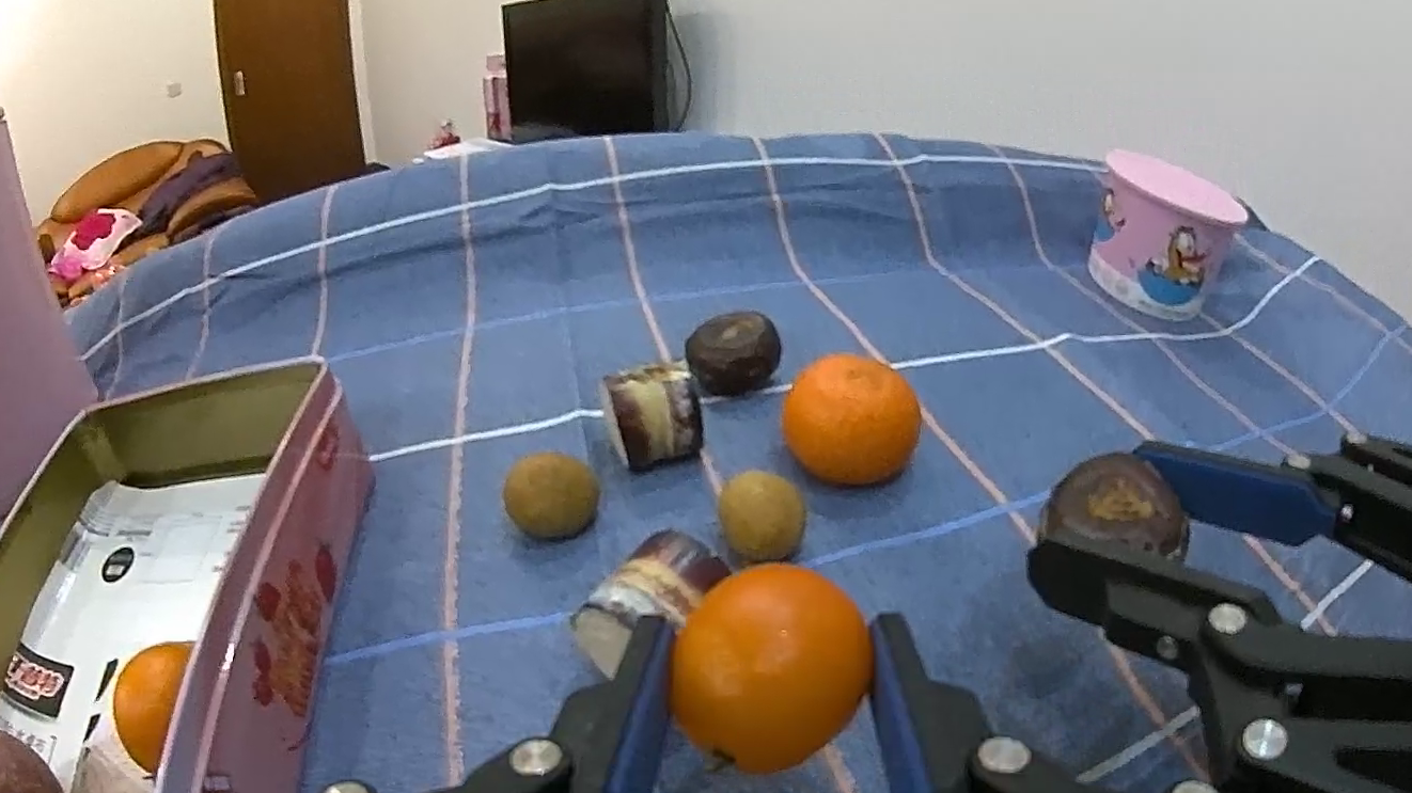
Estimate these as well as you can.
narrower than 0.5 inches, the orange seen at (773, 656)?
No
Give me the range from the camera to the orange seen at (773, 656). I need it in inches.
The orange seen at (773, 656) sits about 4.1 inches away.
